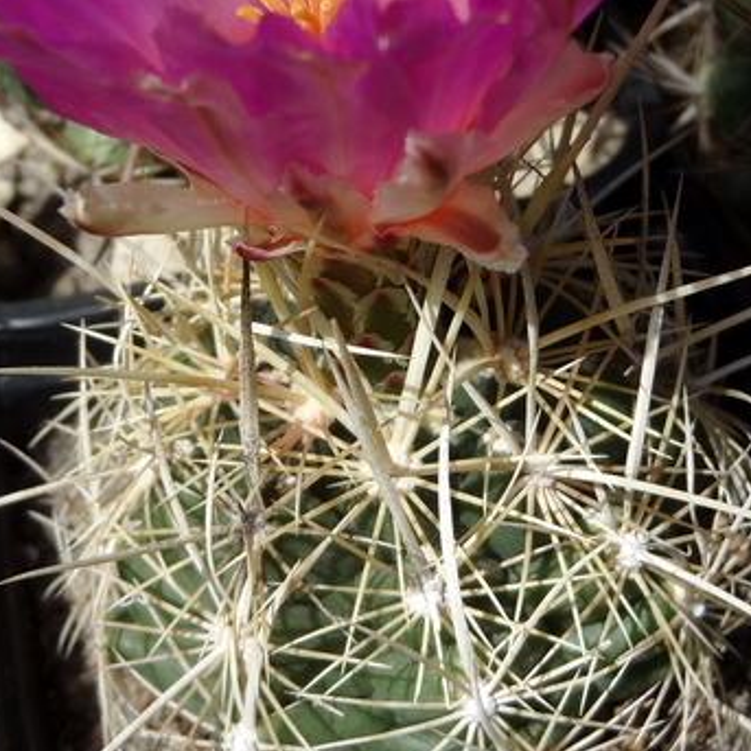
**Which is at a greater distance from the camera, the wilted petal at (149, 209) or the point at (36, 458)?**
The point at (36, 458), by depth.

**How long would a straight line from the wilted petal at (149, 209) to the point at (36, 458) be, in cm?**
The distance is about 9.9 cm.

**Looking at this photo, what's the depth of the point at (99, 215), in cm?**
14.1 cm from the camera.

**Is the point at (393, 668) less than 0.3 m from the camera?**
yep

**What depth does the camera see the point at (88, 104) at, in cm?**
13.6 cm from the camera.

